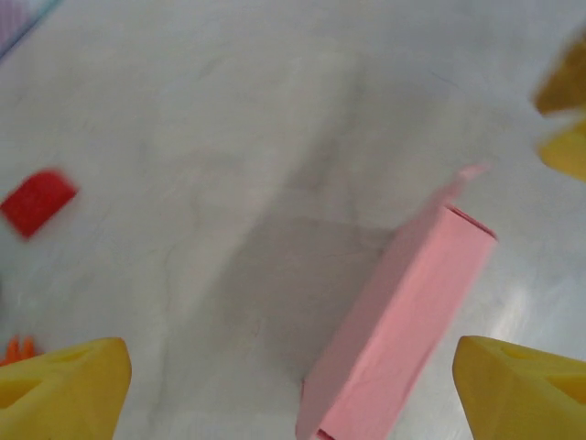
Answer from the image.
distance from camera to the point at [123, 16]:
15.0in
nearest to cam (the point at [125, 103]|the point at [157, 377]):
the point at [157, 377]
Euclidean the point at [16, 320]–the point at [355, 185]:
12.6in
